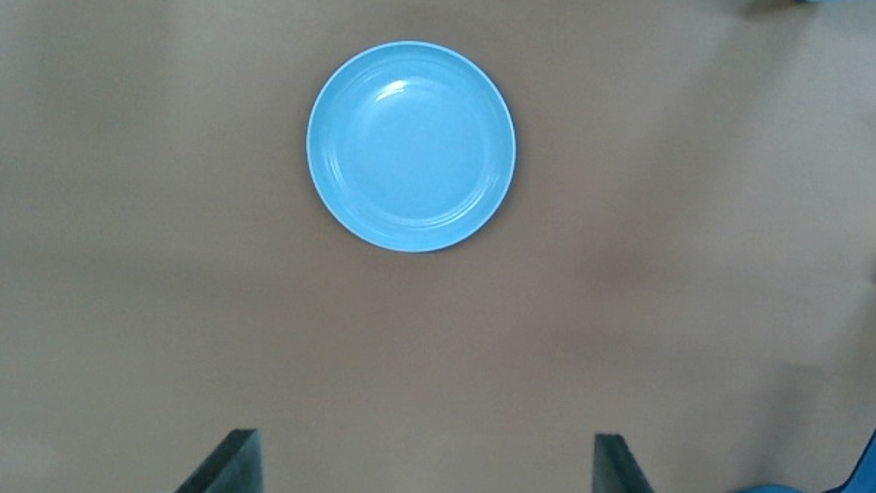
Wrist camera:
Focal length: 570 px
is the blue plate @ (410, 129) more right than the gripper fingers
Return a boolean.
False
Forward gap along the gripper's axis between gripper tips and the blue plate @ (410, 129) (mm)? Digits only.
401
